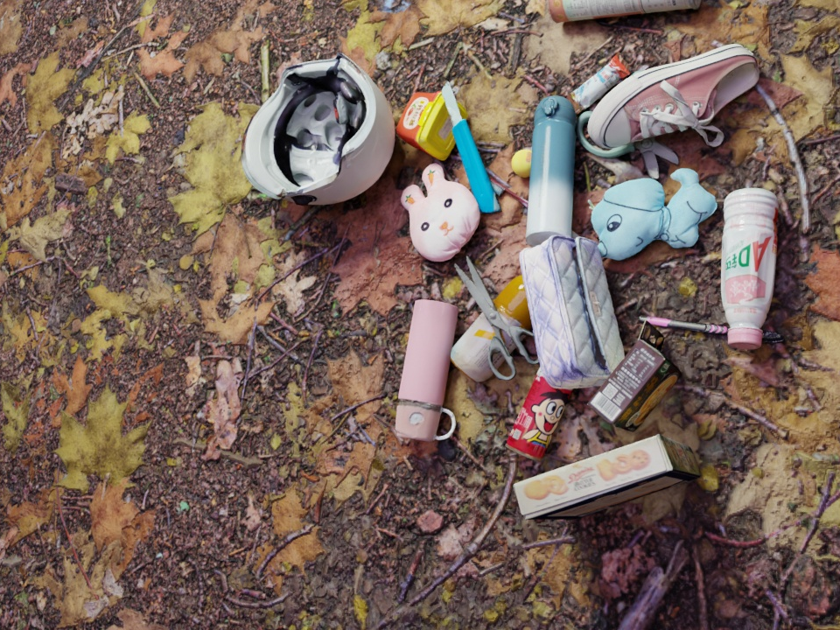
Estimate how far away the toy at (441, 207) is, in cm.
121.8
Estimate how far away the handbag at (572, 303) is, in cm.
103.5
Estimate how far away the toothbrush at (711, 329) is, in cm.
103.4
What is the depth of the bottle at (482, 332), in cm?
112.0
